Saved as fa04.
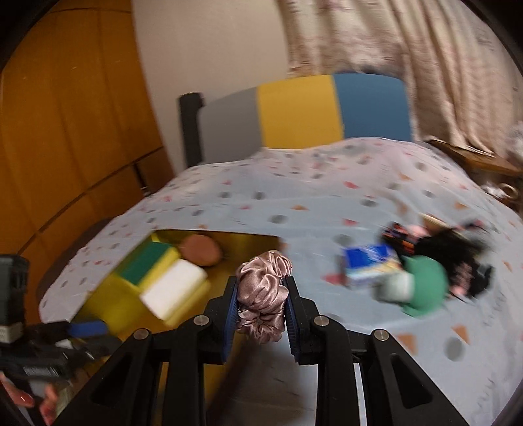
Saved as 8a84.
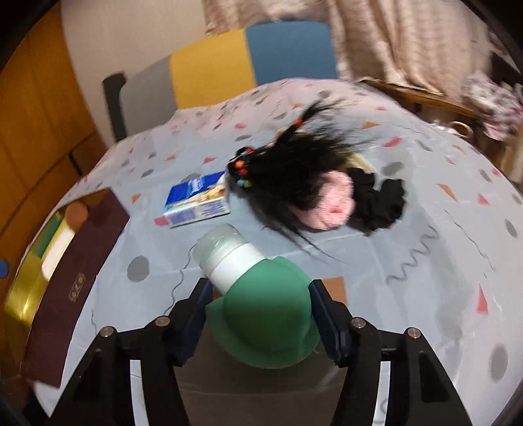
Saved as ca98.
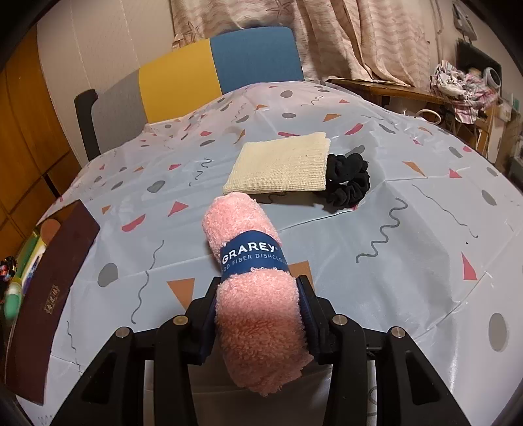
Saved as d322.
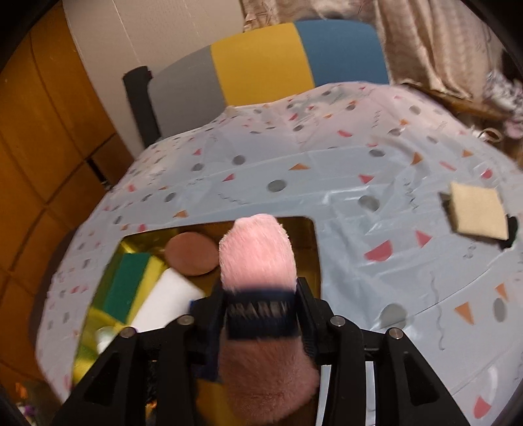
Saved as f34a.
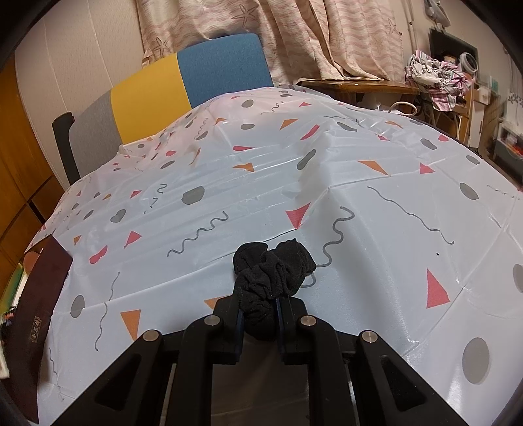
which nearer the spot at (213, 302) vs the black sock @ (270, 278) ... the black sock @ (270, 278)
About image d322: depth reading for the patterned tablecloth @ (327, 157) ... 13.0 inches
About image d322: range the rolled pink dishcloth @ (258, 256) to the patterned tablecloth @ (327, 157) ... 11.5 inches
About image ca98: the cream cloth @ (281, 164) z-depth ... 7.2 inches
